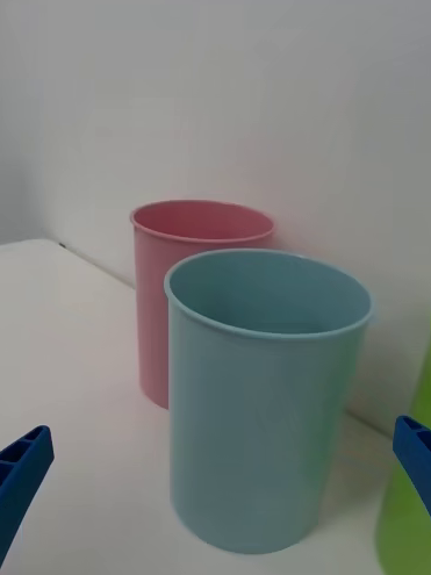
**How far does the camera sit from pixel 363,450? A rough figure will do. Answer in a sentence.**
It's about 50 cm away.

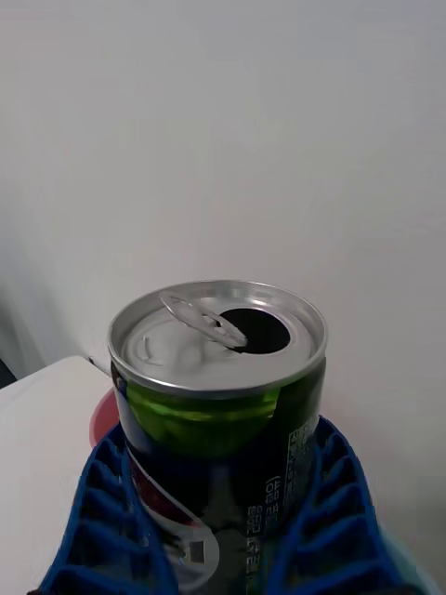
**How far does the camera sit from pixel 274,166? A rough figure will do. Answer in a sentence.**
It's about 28 cm away.

